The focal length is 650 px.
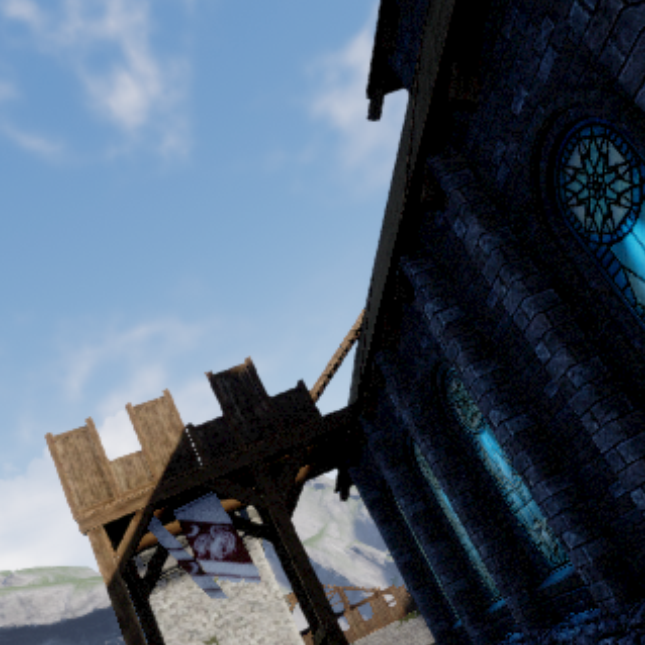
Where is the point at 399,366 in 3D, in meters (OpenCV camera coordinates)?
(1.52, 0.95, 12.72)

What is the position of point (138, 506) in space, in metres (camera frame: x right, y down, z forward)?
(-4.09, 4.15, 13.98)

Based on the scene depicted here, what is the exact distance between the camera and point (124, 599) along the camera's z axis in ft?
42.3

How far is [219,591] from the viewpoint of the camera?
13.7 metres

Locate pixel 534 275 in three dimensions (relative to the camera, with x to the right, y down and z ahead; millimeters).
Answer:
(2494, -483, 7742)

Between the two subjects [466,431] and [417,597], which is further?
[417,597]

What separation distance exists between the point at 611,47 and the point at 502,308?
3.89 m

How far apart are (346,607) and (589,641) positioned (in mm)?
42329

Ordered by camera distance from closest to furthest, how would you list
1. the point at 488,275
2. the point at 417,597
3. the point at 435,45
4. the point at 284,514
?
the point at 488,275 → the point at 435,45 → the point at 284,514 → the point at 417,597

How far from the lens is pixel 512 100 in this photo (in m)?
7.50

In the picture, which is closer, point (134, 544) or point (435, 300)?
point (435, 300)

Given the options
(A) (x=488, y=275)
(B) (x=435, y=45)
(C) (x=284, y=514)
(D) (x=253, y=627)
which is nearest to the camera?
(A) (x=488, y=275)

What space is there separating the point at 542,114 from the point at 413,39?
8652 millimetres

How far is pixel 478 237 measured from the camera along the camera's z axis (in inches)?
319

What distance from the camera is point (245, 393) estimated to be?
15.7 meters

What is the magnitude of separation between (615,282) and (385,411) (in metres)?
8.43

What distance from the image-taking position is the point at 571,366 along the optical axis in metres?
7.12

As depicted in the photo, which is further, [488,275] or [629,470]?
[488,275]

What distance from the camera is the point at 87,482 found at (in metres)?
14.3

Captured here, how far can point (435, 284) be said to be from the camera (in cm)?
1010

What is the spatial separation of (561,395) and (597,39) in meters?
4.15

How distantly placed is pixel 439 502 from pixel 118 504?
7113mm

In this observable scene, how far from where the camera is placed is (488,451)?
35.1ft
